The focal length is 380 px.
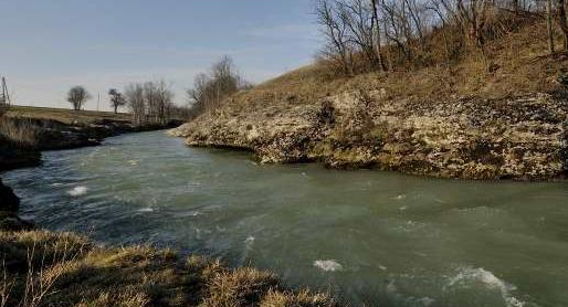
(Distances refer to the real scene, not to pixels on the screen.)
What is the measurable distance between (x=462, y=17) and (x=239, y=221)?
21.2m

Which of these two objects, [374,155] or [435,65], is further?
[435,65]

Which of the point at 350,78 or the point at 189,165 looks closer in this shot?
the point at 189,165

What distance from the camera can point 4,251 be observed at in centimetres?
689

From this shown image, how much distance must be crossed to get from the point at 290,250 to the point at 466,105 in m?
12.2

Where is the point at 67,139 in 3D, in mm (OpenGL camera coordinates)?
(-21957, 1491, -44038)

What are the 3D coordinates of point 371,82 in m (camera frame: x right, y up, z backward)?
(5.63, 4.49, -23.27)

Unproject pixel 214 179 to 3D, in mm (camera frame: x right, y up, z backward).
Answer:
(-2895, -1143, -17691)

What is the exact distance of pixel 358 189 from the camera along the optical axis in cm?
1369

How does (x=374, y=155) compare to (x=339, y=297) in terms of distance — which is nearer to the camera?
(x=339, y=297)

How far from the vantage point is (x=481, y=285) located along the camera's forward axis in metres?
5.97

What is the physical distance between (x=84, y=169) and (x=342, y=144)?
1458 cm

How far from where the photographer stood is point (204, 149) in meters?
31.3

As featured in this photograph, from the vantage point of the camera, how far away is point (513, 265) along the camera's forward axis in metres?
6.47

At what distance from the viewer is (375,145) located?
59.5 ft

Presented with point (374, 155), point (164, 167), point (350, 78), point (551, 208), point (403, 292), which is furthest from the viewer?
point (350, 78)

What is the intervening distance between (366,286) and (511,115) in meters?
11.9

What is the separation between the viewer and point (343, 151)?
62.8 feet

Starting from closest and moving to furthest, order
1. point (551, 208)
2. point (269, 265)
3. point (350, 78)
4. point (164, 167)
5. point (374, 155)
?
point (269, 265)
point (551, 208)
point (374, 155)
point (164, 167)
point (350, 78)

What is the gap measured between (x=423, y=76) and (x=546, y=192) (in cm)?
1210

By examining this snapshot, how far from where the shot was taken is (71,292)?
16.9 feet

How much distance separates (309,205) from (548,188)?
302 inches

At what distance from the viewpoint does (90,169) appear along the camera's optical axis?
23373mm
